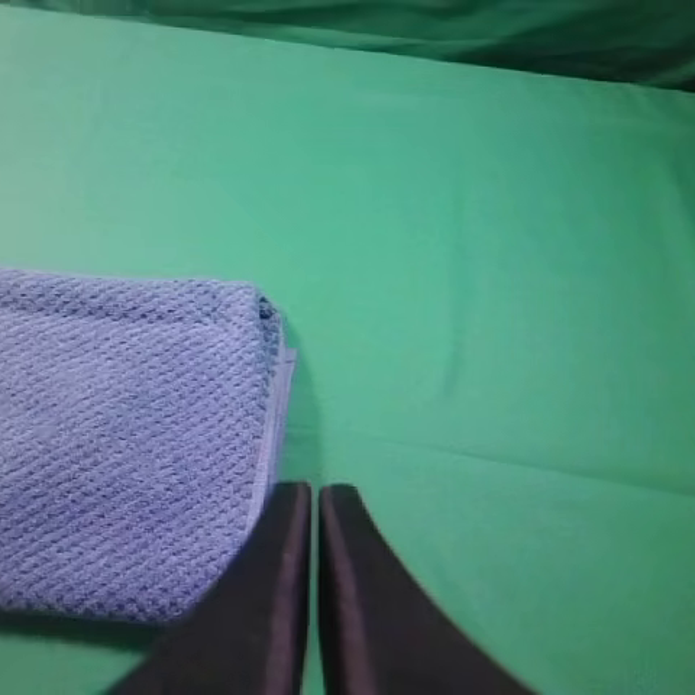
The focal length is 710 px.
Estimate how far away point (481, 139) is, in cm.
57.6
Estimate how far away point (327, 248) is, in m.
0.527
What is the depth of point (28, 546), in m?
0.401
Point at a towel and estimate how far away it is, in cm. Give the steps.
Position in the image: (65, 440)
Edge pixels: (49, 612), (73, 277)
Size in pixels = √((73 - 49)² + (612 - 277)²) = 336 px
Physical size ≈ 21.1 cm
Depth = focal length · physical size / size in pixels = 710 · 21.1 / 336 = 44.6 cm
